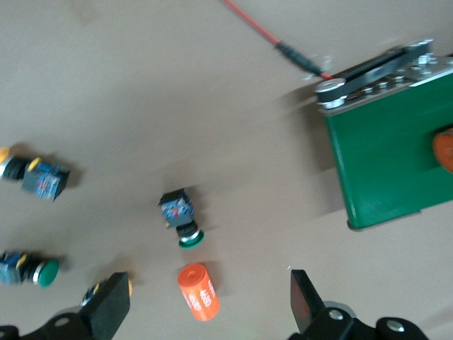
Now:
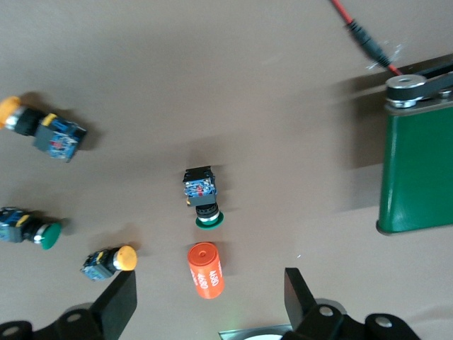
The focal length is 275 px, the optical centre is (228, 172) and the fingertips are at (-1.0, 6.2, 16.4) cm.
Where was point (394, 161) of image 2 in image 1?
[341, 157]
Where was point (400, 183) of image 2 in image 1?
[355, 178]
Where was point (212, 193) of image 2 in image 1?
[187, 212]
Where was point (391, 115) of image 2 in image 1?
[326, 116]
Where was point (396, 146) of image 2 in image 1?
[339, 142]
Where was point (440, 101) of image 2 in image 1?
[365, 97]
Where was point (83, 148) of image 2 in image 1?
[68, 186]
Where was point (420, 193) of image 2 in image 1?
[376, 186]
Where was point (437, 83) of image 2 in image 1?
[356, 82]
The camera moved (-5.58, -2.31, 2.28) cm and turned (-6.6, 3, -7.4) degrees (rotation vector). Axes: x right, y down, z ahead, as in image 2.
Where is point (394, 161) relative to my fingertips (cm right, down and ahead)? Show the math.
Match in image 1: (341, 157)
Lens distortion: small
With the camera's turn undone = (341, 157) rotated by (6.6, -3, 7.4) degrees = (329, 139)
Parallax in x = 329 - 394 = -65 px
Pixels from centre = 329 - 228 = 101 px
Depth = (focal length · move right - pixels from centre · move ahead) / parallax = (275 · (-5.58) - 101 · 2.28) / (-65) = (-1534.5 - 230.28) / (-65) = -1764.78 / (-65) = 27.2 cm
Right of the camera = (x - centre x) · depth / focal length = (394 - 228) · 27.2 / 275 = 16.4 cm
Down from the camera = (y - centre y) · depth / focal length = (161 - 172) · 27.2 / 275 = -1.1 cm
From the fingertips = (right, down, depth) - fingertips = (16.4, -1.1, 27.2) - (-1.0, 6.2, 16.4) = (17.4, -7.3, 10.8) cm
Between the fingers? no
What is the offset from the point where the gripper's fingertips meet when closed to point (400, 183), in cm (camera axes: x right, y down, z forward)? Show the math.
Match in image 1: (355, 178)
Lens distortion: small
With the camera's turn undone = (355, 178) rotated by (6.6, -3, 7.4) degrees = (338, 162)
Parallax in x = 338 - 400 = -62 px
Pixels from centre = 338 - 228 = 110 px
Depth = (focal length · move right - pixels from centre · move ahead) / parallax = (275 · (-5.58) - 110 · 2.28) / (-62) = (-1534.5 - 250.8) / (-62) = -1785.3 / (-62) = 28.8 cm
Right of the camera ≈ 18.3 cm
Down from the camera ≈ 1.1 cm
From the fingertips = (right, down, depth) - fingertips = (18.3, 1.1, 28.8) - (-1.0, 6.2, 16.4) = (19.3, -5.1, 12.4) cm
Between the fingers? no
